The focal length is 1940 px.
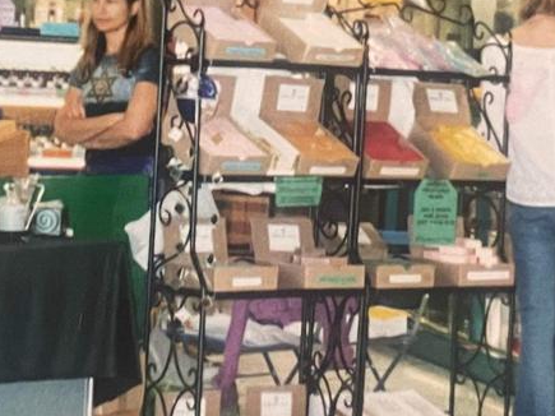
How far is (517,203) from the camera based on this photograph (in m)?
6.61

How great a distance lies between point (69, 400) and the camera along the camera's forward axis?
5.47 m

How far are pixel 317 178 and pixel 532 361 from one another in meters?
1.15

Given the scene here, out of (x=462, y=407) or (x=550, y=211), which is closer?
(x=550, y=211)

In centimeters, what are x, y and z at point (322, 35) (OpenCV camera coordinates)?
(14, -54, 612)

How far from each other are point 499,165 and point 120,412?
5.10 ft

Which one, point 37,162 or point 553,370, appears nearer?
point 553,370

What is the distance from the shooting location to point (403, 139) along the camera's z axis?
6390mm

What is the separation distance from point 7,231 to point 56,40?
10.9 feet

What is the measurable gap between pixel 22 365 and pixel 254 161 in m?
1.08

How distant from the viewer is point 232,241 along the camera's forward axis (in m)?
6.23

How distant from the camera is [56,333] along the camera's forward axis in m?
5.25

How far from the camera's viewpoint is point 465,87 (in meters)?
6.71

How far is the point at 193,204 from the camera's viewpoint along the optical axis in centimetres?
573

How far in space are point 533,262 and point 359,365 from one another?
34.9 inches

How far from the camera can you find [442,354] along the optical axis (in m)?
9.34

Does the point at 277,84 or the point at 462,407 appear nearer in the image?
the point at 277,84

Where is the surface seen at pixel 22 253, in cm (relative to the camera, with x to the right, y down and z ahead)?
(-68, 12, 513)

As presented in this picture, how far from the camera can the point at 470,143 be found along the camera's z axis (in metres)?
6.44

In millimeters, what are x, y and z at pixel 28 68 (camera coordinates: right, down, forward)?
(-1094, -613, 8539)

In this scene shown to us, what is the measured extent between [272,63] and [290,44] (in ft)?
0.41
